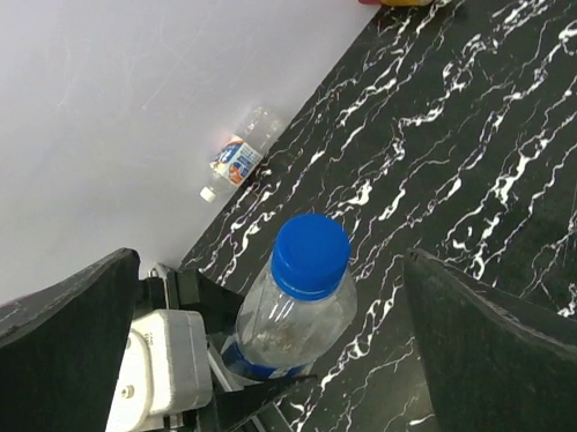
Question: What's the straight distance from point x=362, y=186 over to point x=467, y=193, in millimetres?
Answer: 152 millimetres

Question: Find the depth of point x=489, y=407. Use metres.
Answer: 0.091 metres

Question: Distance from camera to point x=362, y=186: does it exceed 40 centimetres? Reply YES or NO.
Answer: YES

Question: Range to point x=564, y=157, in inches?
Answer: 19.9 inches

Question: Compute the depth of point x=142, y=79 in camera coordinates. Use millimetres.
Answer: 691 millimetres

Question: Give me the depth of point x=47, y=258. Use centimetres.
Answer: 75.5 centimetres

